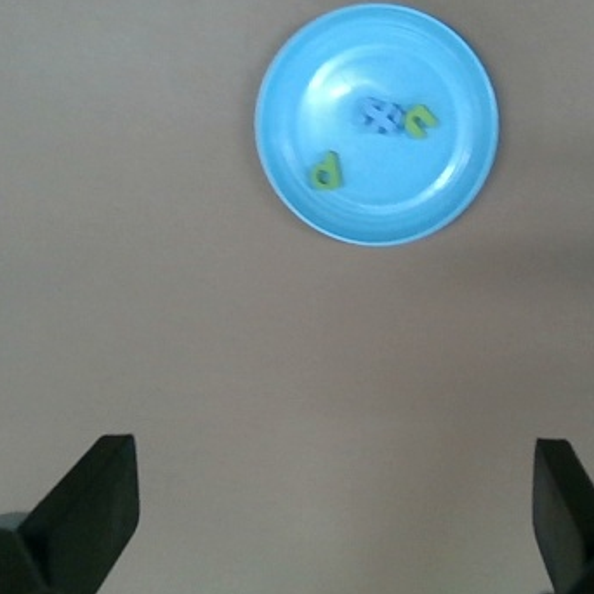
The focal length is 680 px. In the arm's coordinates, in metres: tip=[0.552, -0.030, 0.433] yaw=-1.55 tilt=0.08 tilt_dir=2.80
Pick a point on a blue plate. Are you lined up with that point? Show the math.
Blue plate: pixel (377, 115)
Going straight down, the gripper lands at: (379, 215)
Offset right in the image ≈ 0.001 m
Offset up in the image ≈ 0.086 m
Image right, in the arm's axes = (cos(yaw), sin(yaw)) = (cos(-1.55), sin(-1.55)) = (0.021, -1.000)
Image up, in the arm's axes = (-sin(yaw), cos(yaw)) = (1.000, 0.021)
Move = offset right × image right + offset up × image up = 0.001 × (0.021, -1.000) + 0.086 × (1.000, 0.021) = (0.086, 0.001) m
Target = tip + move = (0.552, -0.030) + (0.086, 0.001) = (0.638, -0.029) m
Length of the move = √(0.086² + 0.001²) = 0.086 m
Lined up (within 0.02 m)? 0.086 ≥ 0.02, so no
